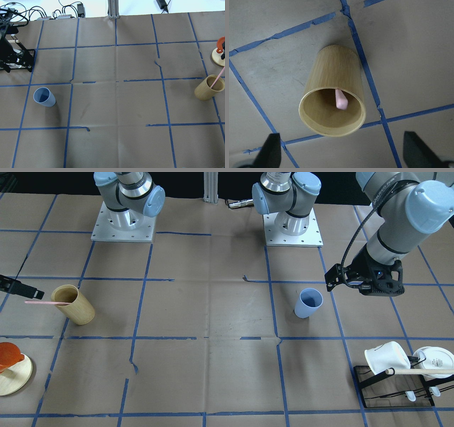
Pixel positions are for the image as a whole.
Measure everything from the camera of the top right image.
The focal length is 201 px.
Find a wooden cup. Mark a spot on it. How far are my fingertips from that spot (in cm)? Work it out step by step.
Where the fingertips would meet: at (341, 138), depth ≈ 16.0 cm
Wooden cup: at (333, 74), depth ≈ 25.5 cm
Forward = object depth - fingertip depth = 25.5 - 16.0 = 9.5 cm
Right of the fingertips ≈ -0.3 cm
Down from the fingertips ≈ -4.5 cm
Total distance = sqrt(forward^2 + right^2 + down^2) = sqrt(9.5^2 + (-0.3)^2 + (-4.5)^2) = 10.5 cm
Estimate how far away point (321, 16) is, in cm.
32.4
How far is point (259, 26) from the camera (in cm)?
34.2
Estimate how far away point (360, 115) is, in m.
0.255
